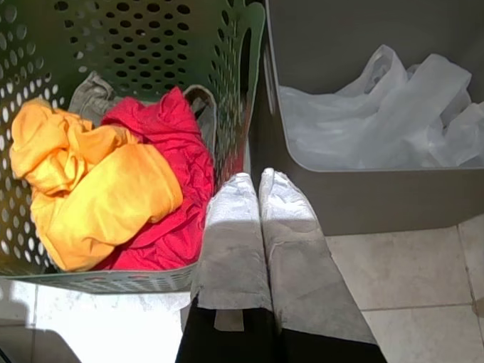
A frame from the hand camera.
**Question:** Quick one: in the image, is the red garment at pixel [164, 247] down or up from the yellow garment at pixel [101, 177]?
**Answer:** Down

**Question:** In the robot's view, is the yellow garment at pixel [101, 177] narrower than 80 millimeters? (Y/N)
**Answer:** N

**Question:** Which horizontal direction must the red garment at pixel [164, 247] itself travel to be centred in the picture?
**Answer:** Right

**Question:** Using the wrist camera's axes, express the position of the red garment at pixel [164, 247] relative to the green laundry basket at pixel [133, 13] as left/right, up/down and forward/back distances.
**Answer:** Right 43 millimeters, down 297 millimeters and back 23 millimeters

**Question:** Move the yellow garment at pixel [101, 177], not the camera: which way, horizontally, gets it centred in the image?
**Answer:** Right

